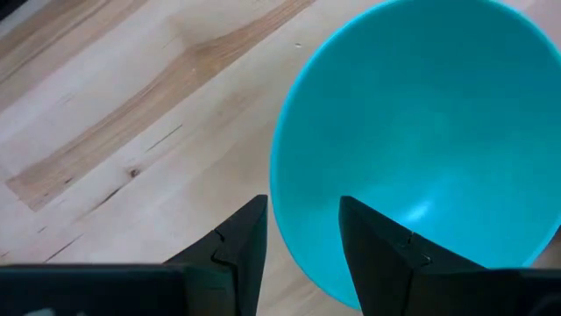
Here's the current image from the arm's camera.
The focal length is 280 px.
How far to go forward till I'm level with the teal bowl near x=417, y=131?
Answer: 0.081 m
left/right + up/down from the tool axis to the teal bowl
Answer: Right 0.077 m, then up 0.011 m
